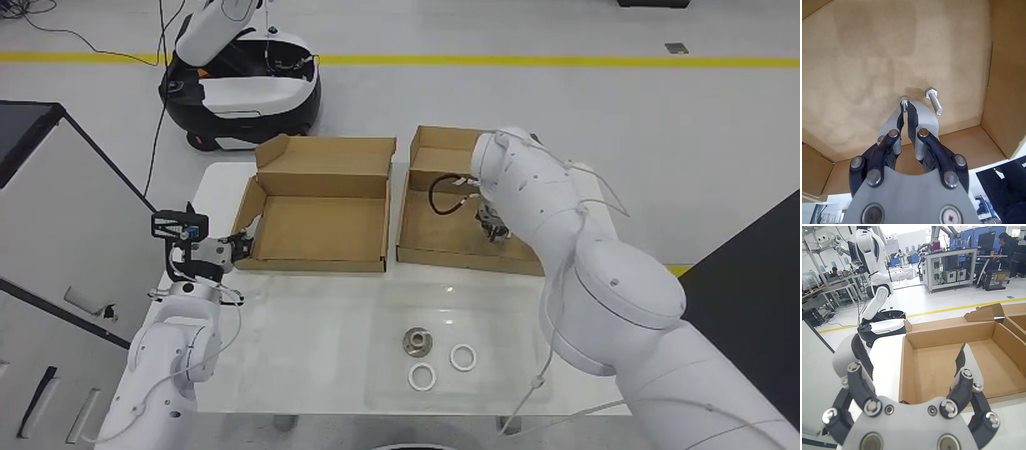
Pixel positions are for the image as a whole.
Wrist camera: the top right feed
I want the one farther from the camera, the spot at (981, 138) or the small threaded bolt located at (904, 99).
the spot at (981, 138)
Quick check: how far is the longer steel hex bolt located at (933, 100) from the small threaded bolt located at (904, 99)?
3.8 cm
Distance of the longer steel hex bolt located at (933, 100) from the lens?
10.8 cm
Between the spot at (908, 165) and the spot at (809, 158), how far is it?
17.6 cm
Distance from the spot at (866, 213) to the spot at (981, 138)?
17.0 cm
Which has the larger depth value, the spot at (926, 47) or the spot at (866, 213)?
the spot at (926, 47)
